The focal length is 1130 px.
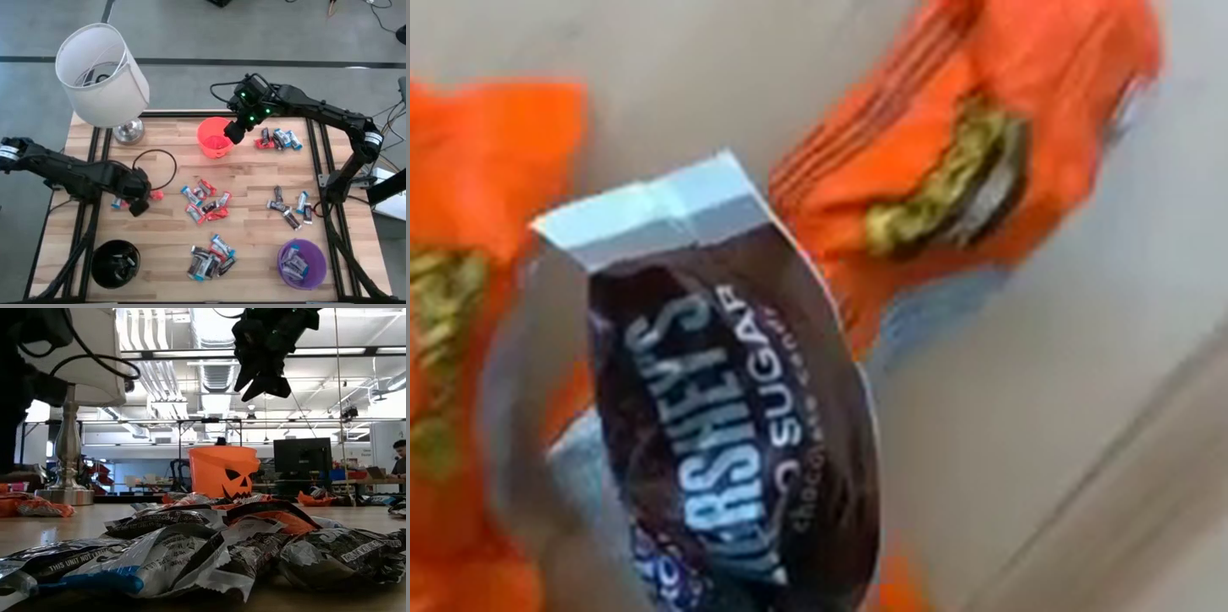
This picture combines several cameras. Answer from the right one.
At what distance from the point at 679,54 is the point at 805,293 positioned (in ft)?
0.222

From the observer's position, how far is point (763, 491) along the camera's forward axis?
103 millimetres

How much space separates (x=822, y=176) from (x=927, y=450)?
0.045 metres

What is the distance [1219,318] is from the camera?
0.565ft

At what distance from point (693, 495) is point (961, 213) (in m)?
0.062

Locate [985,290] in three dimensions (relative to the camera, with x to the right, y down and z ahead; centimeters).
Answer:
(2.3, -0.2, 16.4)

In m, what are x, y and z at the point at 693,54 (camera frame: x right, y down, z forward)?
(-0.018, -0.036, 0.165)

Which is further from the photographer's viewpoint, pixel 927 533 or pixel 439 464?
pixel 927 533

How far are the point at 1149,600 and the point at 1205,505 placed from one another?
16 mm

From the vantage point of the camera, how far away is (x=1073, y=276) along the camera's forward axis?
0.171 meters

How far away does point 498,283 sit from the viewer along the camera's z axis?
14.7 cm

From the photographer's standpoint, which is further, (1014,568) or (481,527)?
(1014,568)

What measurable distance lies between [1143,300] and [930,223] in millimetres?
40

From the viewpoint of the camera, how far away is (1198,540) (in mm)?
174

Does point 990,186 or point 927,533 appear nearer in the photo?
point 990,186

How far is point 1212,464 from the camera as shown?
174mm

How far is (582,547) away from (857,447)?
0.071 metres

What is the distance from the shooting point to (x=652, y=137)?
0.542ft

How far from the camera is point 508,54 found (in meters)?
0.163

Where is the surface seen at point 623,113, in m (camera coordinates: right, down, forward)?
(-0.028, -0.028, 0.165)

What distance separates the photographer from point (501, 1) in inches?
6.40
